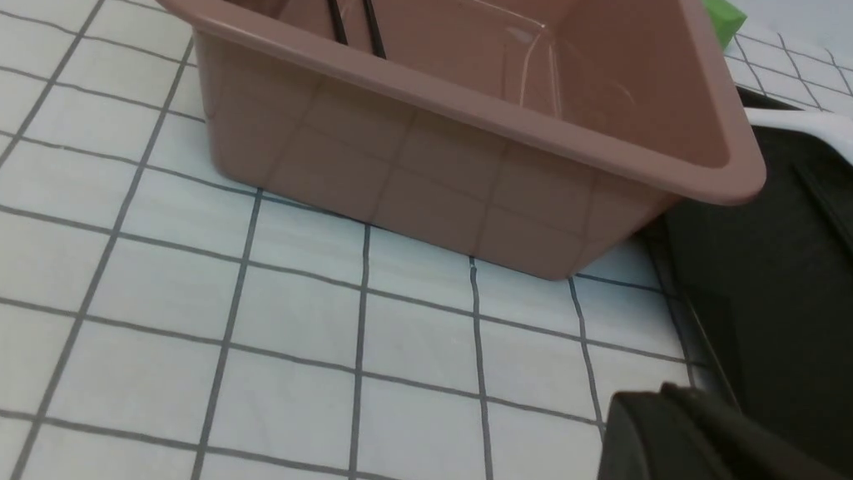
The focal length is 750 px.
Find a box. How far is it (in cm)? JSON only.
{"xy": [414, 166], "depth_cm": 28.0}
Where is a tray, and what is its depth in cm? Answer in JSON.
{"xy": [788, 300], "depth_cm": 36.3}
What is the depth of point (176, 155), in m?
0.314
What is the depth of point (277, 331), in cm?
26.7
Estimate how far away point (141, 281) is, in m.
0.264
